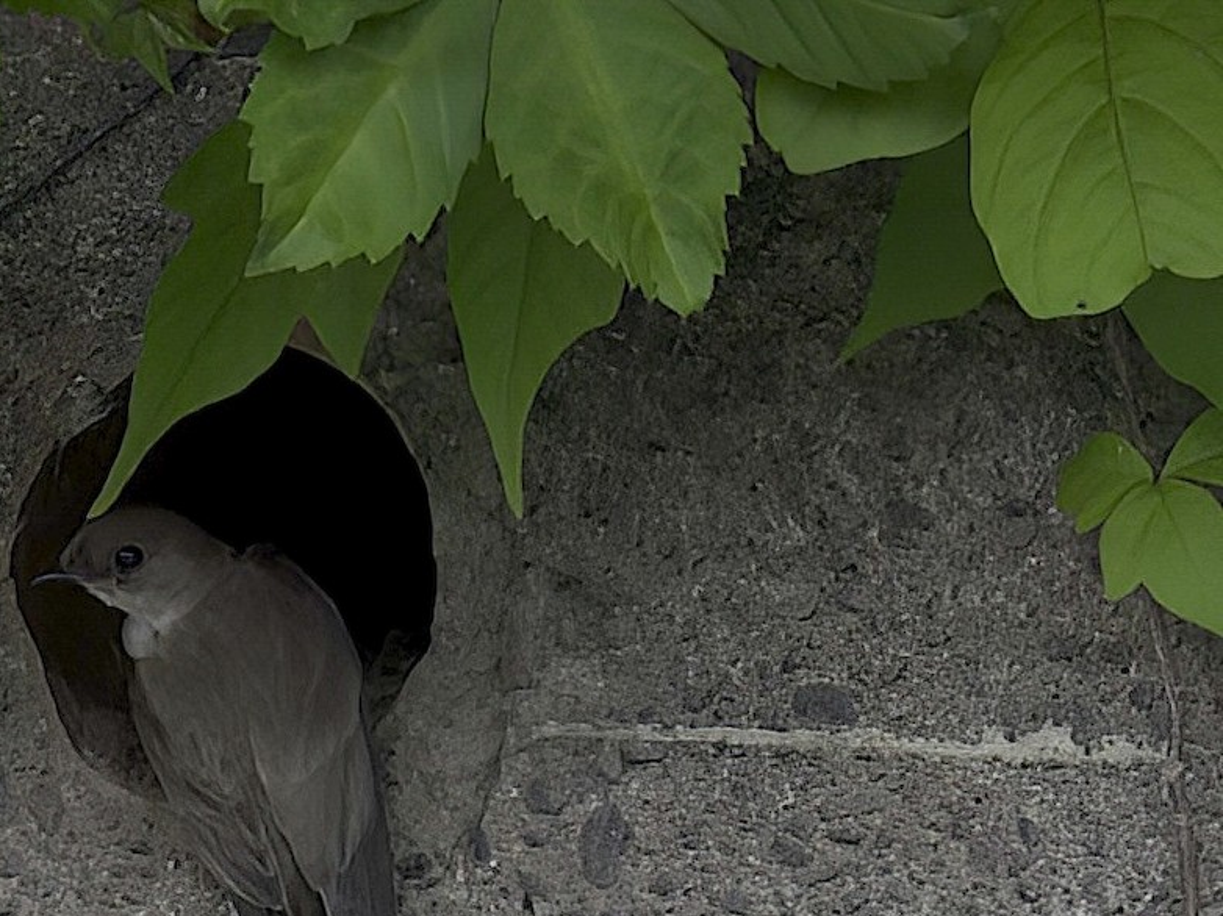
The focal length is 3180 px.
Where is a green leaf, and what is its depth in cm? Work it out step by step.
Pixel: (204, 307)
Endpoints: (104, 508), (246, 130)
Span in the image = sqrt((246 - 104)^2 + (508 - 130)^2) = 404 px
Physical span: about 7.2 cm
Distance = focal length * physical span / span in the image = 3180 * 7.2 / 404 = 56.7 cm
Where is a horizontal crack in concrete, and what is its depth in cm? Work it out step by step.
Pixel: (870, 744)
Endpoints: (532, 732), (1164, 755)
Span in the image = sqrt((1164 - 532)^2 + (755 - 732)^2) = 632 px
Physical span: about 12.4 cm
Distance = focal length * physical span / span in the image = 3180 * 12.4 / 632 = 62.4 cm
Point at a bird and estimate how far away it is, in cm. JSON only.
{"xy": [265, 804], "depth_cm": 63.8}
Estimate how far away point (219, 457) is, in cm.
86.0
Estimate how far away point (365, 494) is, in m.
0.862
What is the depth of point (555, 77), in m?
0.504
